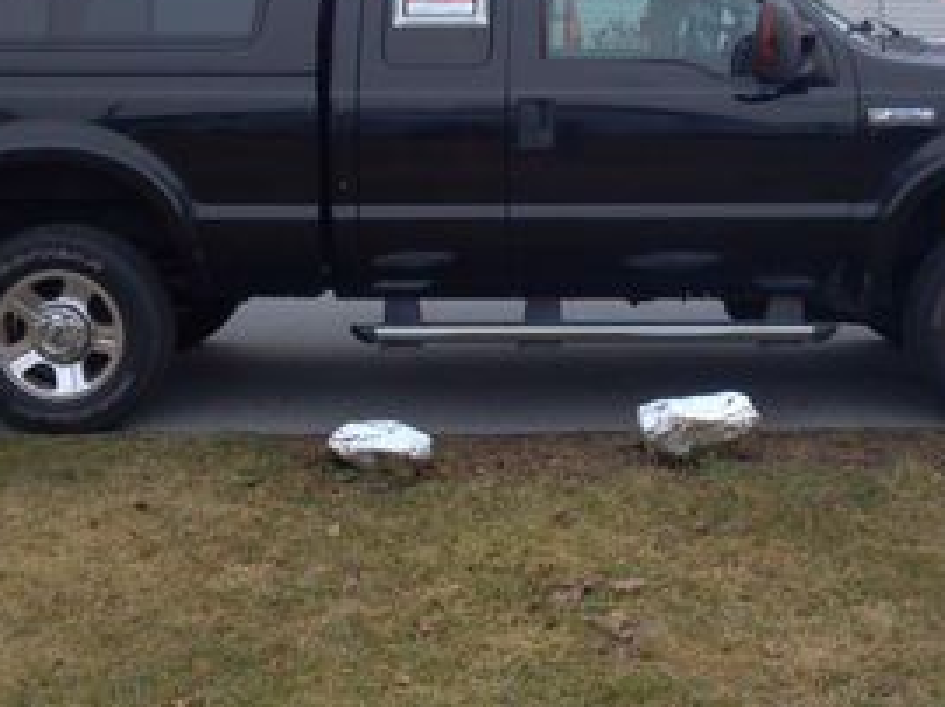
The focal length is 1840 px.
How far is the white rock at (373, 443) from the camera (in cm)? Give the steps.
Edges: (326, 447), (434, 440)
True span ≈ 35.1 cm
Span in pixels = √((434 - 326)² + (447 - 440)²) = 108 px
Depth = focal length × true span / span in pixels = 1840 × 35.1 / 108 = 598.0 cm
